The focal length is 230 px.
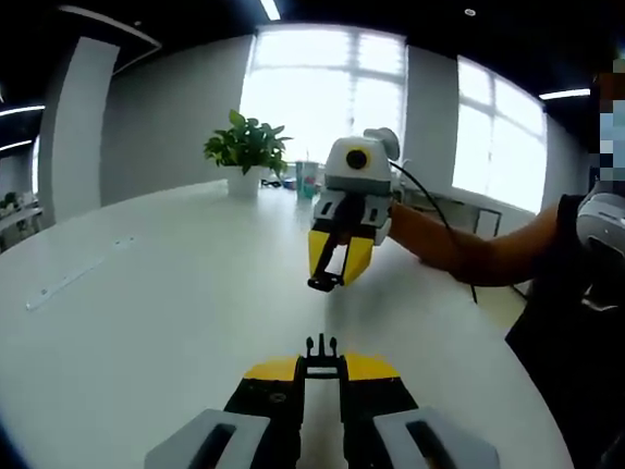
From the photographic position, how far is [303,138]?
7.452ft

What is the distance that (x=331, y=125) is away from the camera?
220.5 centimetres

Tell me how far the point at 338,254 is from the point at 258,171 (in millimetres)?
674

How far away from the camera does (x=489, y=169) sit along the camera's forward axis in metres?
2.05

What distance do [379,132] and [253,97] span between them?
2.48 meters

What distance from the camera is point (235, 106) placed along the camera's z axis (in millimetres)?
2114

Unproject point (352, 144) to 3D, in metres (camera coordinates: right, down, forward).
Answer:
(0.044, -0.102, 0.244)

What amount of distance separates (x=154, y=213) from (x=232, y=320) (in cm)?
57.1

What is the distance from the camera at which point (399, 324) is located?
0.698 ft

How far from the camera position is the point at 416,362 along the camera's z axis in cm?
16.0

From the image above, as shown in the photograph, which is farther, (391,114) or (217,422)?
(391,114)

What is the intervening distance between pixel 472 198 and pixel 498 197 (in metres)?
0.45

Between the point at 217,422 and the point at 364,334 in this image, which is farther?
the point at 364,334

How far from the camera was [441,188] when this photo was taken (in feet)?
7.15

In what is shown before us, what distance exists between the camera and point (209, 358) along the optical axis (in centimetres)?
15.0

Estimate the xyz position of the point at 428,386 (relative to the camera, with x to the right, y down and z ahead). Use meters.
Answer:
(0.090, 0.117, 0.133)

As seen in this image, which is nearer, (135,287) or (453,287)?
(135,287)

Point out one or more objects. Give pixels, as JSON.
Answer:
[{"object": "faint straight seam strip", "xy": [72, 283]}]
